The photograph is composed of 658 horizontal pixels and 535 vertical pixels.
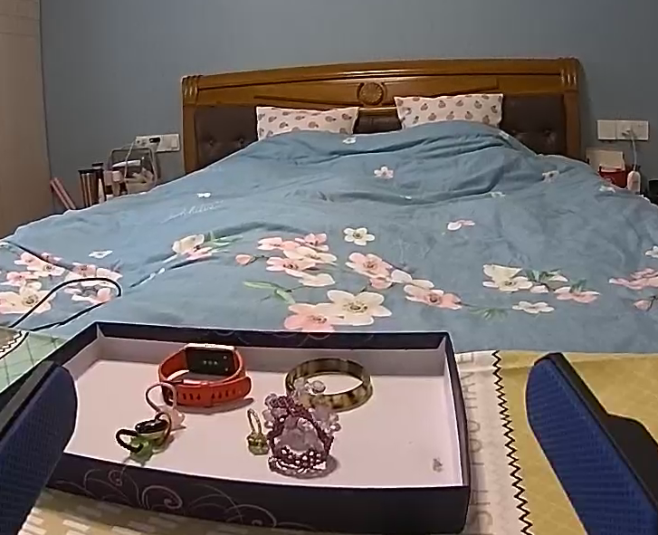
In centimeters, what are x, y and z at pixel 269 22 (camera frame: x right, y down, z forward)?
(-27.2, -113.8, 240.3)

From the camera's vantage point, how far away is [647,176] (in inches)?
88.09

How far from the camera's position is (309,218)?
3.771 feet

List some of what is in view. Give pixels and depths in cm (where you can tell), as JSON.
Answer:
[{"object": "gold-brown bangle", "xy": [328, 384]}, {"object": "orange watch", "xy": [207, 375]}, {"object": "purple bead bracelet", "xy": [300, 438]}, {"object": "shallow dark-blue box", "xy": [260, 500], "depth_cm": 26.2}]

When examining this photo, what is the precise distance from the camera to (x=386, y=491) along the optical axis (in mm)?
251

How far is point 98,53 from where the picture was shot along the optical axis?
263.7 cm

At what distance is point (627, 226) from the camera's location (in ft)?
3.641

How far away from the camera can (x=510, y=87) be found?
2.176 meters

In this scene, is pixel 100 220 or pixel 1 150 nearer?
pixel 100 220

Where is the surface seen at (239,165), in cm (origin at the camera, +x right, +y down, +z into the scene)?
(-33.4, -37.9, 203.3)

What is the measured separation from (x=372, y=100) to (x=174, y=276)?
67.87 inches

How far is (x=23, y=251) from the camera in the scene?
1.150 m

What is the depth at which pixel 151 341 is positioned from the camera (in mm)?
453

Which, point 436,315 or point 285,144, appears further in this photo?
point 285,144

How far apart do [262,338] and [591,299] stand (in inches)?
21.83

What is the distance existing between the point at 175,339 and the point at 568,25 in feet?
7.656

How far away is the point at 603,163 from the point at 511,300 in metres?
1.808

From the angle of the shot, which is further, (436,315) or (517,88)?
(517,88)
